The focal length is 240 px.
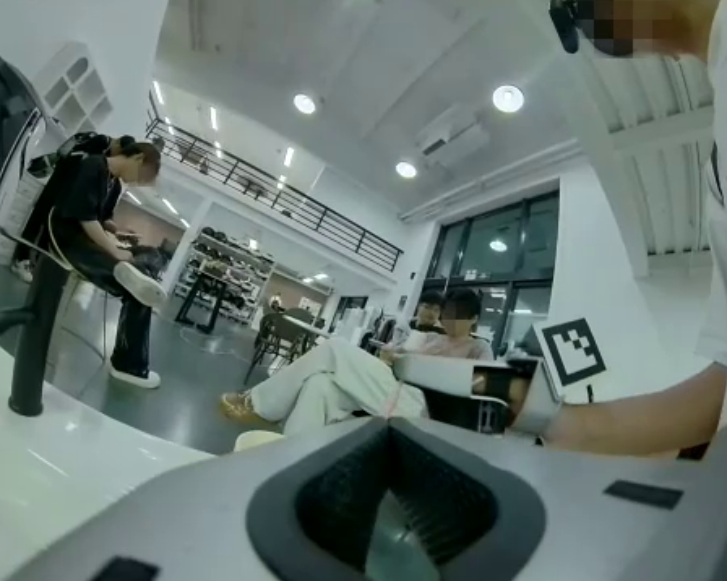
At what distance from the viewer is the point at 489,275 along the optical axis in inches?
171.12

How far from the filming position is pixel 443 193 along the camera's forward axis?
5.60 metres

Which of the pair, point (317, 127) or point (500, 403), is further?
point (317, 127)

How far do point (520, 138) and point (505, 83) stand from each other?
44.42 inches

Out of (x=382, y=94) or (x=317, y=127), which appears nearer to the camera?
(x=382, y=94)

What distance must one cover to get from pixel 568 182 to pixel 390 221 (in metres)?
4.56

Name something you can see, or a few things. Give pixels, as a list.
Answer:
- pale see-through strip (403, 570)

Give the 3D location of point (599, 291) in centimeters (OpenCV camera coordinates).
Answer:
(294.4, 0.6, 228.6)

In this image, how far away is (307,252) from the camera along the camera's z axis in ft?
19.73

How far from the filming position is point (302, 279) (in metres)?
7.12

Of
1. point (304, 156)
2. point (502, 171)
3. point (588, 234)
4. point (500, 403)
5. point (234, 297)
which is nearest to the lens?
point (500, 403)

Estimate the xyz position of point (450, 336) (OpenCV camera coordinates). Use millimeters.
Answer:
(448, 242, 1207)

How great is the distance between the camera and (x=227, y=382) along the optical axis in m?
1.72

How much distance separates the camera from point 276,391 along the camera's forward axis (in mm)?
891

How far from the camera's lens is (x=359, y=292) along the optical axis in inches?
294.87

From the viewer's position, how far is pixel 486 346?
3.569 ft

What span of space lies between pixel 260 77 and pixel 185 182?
9.403ft

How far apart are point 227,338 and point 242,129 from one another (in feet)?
17.96
